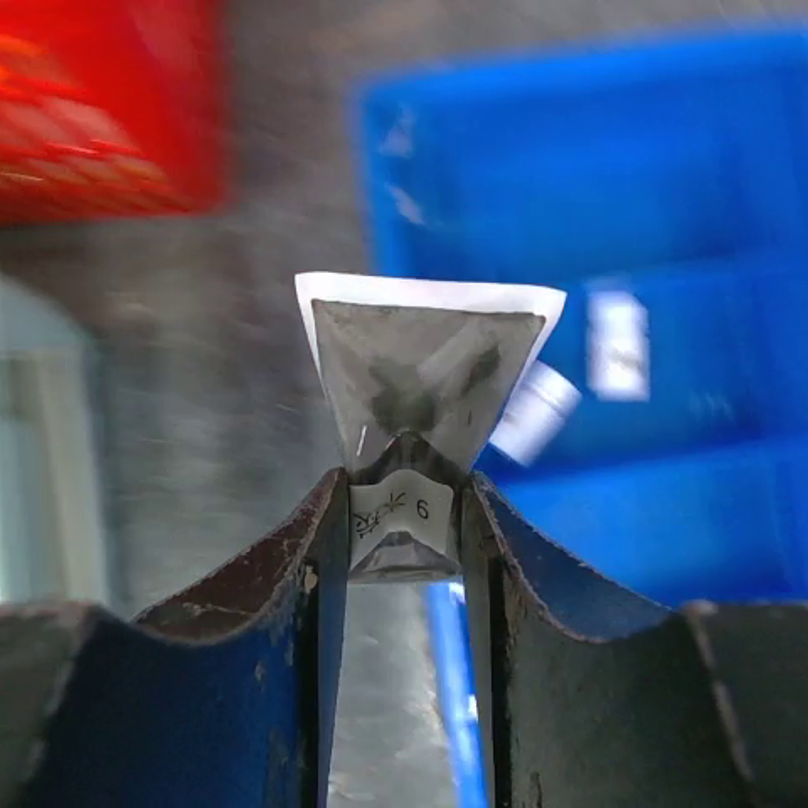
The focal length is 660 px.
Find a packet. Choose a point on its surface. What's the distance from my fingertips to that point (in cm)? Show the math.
Where the fingertips would meet: pixel (403, 484), depth ~ 14.9 cm
Packet: pixel (421, 361), depth ~ 14.3 cm
Forward = object depth - fingertip depth = 14.3 - 14.9 = -0.6 cm
Right of the fingertips ~ 0.4 cm
Down from the fingertips ~ -2.7 cm
Distance = sqrt(forward**2 + right**2 + down**2) = sqrt((-0.6)**2 + 0.4**2 + (-2.7)**2) = 2.8 cm
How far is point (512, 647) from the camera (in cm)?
7.7
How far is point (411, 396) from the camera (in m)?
0.144
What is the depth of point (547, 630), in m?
0.063
